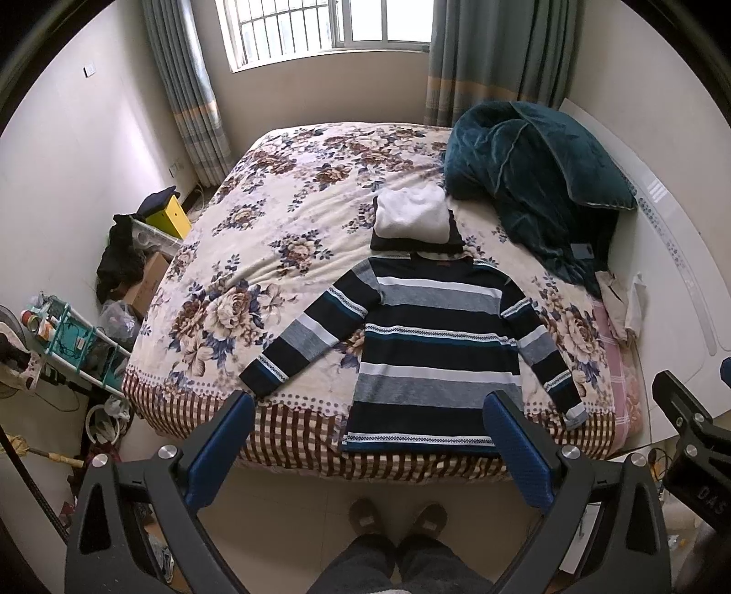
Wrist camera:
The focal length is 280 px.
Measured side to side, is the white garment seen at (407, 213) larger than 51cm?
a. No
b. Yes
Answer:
a
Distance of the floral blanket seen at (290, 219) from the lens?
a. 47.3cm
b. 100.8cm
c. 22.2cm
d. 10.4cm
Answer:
b
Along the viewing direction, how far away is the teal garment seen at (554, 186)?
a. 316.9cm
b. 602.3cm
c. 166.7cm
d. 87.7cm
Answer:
d
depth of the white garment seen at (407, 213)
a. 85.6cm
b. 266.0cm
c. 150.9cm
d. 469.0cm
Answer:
a
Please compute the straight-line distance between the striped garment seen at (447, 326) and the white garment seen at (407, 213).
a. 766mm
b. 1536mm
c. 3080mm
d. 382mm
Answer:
d
